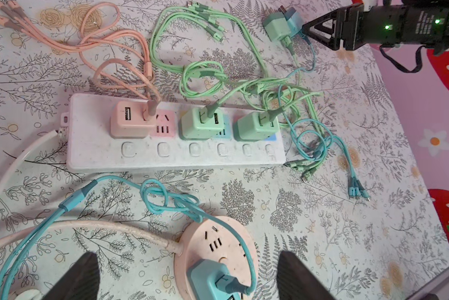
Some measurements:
> If a sheet were pulled sideways across the picture so it covered the plug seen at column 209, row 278 before the white power strip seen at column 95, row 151, which side would it come from, left or right?
[A] right
[B] left
A
> Which way would you flick the plug, left or right from the camera's view, to shrink its gap to the white power strip?
[A] left
[B] right
A
